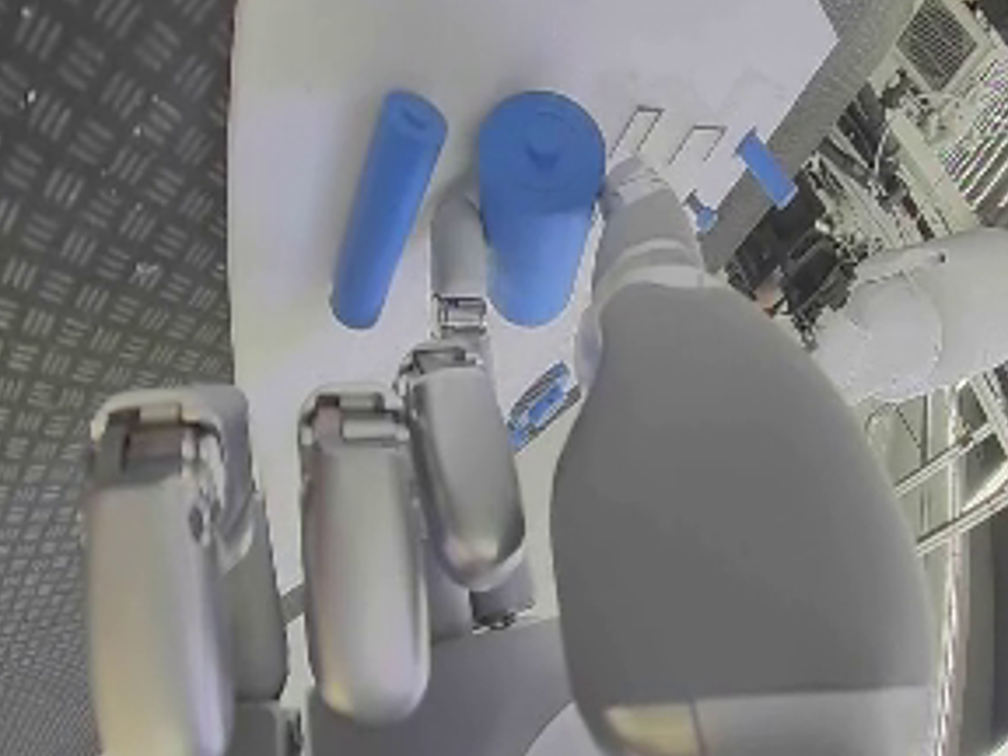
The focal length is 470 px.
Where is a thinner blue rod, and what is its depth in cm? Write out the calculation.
Pixel: (383, 208)
Opposite edges: (351, 327), (419, 99)
Size in the image = sqrt((419 - 351)^2 + (327 - 99)^2) = 238 px
True size: about 5.0 cm
Distance from the camera = focal length * true size / size in the image = 470 * 5.0 / 238 = 9.9 cm
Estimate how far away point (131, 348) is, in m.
0.086
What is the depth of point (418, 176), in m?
0.093
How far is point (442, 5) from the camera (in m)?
0.087
